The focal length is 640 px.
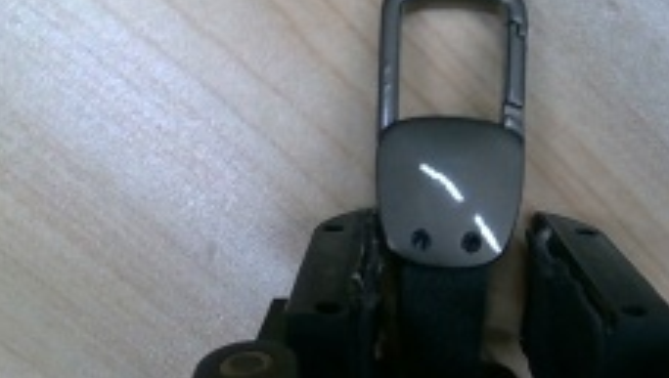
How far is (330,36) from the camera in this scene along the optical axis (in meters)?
0.101

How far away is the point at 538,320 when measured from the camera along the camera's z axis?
0.083m

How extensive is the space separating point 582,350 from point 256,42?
66mm

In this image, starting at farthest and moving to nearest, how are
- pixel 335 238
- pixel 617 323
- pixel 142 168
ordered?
pixel 142 168 > pixel 335 238 > pixel 617 323

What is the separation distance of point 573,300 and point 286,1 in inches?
2.42

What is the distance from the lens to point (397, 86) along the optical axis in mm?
97

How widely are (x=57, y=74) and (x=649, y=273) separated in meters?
0.101

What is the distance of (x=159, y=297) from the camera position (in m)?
0.112

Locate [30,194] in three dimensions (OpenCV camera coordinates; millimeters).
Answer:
(-50, 1, 111)

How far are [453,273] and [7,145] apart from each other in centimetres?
7.6

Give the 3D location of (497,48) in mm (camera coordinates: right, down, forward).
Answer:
(25, -22, 98)

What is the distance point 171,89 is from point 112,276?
34 mm

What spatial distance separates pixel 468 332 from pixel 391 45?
0.143 ft

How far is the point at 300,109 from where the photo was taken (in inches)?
4.07

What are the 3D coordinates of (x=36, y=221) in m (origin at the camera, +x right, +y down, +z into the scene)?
(-0.049, 0.006, 0.111)

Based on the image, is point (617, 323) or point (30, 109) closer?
point (617, 323)

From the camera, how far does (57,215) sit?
11.1cm

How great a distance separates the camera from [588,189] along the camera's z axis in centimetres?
10.0

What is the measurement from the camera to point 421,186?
0.078 meters

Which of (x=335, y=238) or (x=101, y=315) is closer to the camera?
(x=335, y=238)

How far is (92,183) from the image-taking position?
0.109 meters

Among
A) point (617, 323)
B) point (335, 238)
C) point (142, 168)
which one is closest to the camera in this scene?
point (617, 323)
